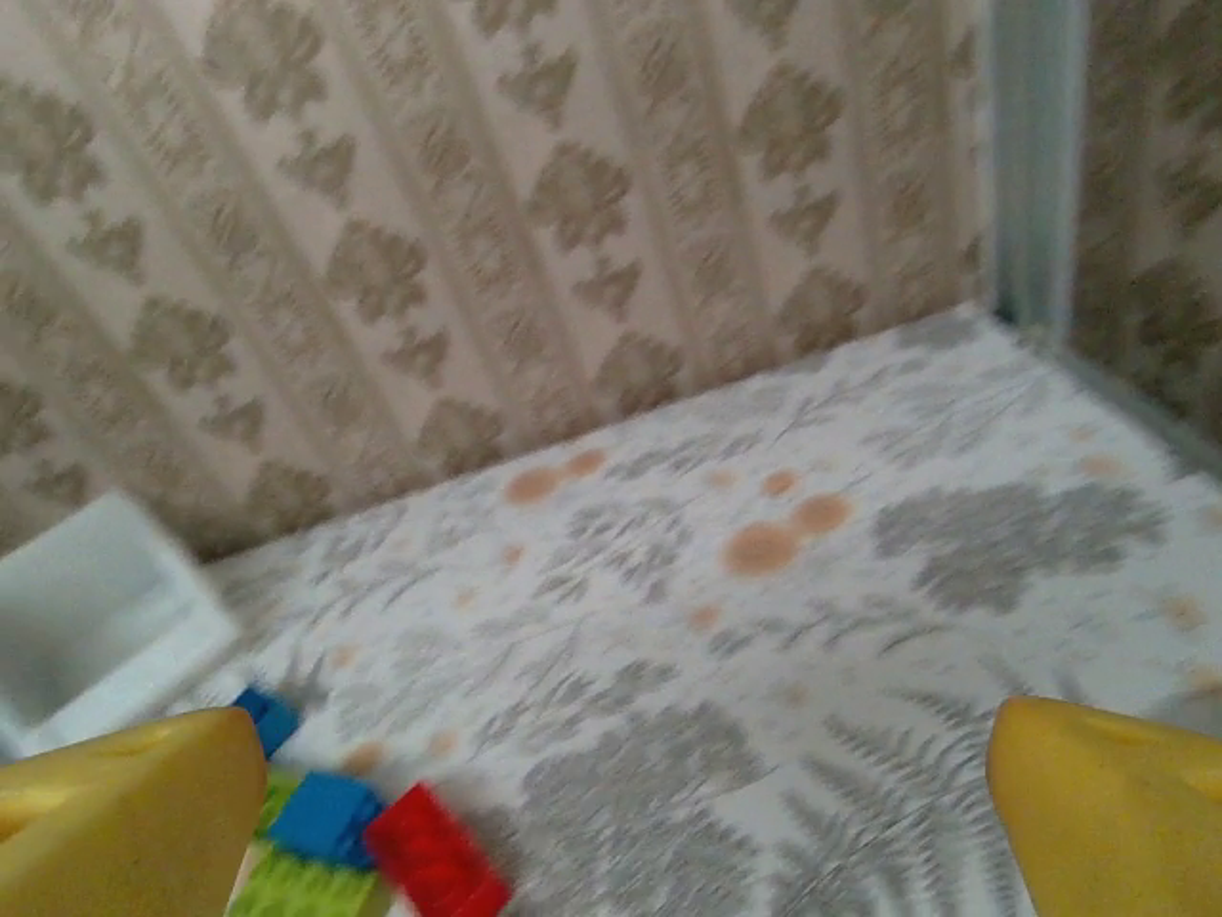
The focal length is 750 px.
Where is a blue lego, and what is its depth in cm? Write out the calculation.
Position in the image: (329, 810)
Edge pixels: (317, 858), (338, 777)
Apparent size = √((338 - 317)² + (858 - 777)²) = 84 px
True size ≈ 3.4 cm
Distance = focal length × true size / apparent size = 750 × 3.4 / 84 = 30.4 cm
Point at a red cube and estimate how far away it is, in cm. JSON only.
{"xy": [417, 841], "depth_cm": 30.9}
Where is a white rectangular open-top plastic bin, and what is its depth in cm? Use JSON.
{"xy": [111, 619], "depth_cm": 54.1}
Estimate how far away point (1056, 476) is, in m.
0.389
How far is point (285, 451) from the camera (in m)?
0.549
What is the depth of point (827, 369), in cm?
52.8
